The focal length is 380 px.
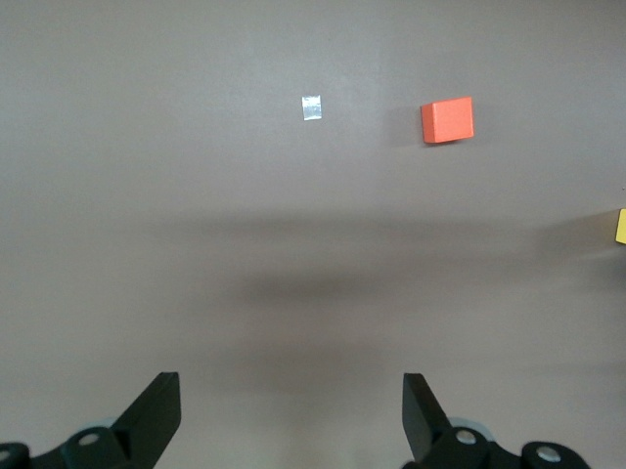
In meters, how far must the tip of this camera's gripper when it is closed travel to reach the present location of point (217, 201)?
0.40

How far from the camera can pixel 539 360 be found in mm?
613

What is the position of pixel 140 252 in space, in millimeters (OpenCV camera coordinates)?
(-254, 20, 546)

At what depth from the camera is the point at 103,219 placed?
53.1 centimetres

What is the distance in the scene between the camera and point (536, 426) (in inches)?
25.49

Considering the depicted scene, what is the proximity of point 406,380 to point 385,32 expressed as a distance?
18.21 inches

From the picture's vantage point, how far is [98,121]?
497mm

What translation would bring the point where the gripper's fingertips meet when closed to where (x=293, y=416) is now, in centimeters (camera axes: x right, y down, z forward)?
(-2.6, 23.4, 46.4)

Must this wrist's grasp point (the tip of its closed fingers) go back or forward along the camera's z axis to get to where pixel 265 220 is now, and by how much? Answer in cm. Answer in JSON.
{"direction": "forward", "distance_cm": 37.5}

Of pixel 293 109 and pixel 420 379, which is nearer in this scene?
pixel 420 379

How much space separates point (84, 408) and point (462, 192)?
68.3cm

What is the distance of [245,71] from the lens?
48.6 cm

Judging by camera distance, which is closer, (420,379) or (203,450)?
(420,379)

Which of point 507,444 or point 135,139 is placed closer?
point 135,139

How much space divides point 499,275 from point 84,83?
63.6cm

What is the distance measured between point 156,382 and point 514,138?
21.21 inches

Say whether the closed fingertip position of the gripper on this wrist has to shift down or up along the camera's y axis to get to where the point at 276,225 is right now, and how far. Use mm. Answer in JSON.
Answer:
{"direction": "up", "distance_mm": 81}

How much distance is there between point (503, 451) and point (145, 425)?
0.356 feet

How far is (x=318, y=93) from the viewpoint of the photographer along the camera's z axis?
0.49 m

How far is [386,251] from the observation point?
1.826 ft

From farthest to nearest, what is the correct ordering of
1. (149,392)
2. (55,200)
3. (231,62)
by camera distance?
(55,200) > (231,62) > (149,392)

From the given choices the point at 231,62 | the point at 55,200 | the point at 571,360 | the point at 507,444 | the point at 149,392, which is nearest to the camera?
the point at 149,392

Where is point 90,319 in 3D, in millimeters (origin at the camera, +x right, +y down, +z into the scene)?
(-343, 124, 572)

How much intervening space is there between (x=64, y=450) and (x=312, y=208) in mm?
452

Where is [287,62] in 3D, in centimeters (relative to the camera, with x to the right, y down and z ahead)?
(-3.7, -22.7, 48.4)

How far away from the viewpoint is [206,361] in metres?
0.60

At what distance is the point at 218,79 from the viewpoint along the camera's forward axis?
0.49 m
